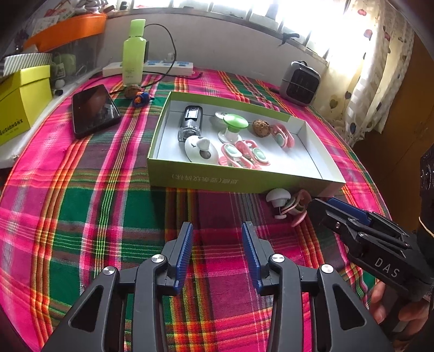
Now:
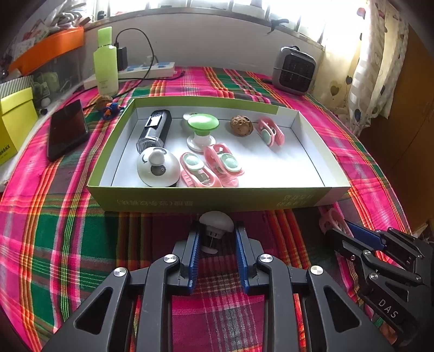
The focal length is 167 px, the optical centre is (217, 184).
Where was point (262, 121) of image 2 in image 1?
[277, 127]
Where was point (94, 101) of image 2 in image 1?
[117, 88]
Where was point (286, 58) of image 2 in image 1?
[295, 72]
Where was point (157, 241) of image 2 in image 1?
[203, 213]
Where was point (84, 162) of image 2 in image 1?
[120, 142]
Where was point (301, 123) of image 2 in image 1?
[306, 131]
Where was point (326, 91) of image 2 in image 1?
[325, 104]
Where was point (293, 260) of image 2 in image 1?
[305, 234]
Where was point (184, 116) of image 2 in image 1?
[216, 113]
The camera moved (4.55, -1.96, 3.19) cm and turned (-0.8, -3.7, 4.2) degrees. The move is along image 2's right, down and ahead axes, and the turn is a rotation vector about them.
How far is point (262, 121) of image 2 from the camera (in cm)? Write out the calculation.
Same point in image 1: (277, 127)
Lens distortion: too large to triangulate
Estimated depth ≈ 20.7 cm
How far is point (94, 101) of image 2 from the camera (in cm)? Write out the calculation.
Same point in image 1: (117, 88)
Lens distortion: too large to triangulate
Estimated depth ≈ 24.2 cm
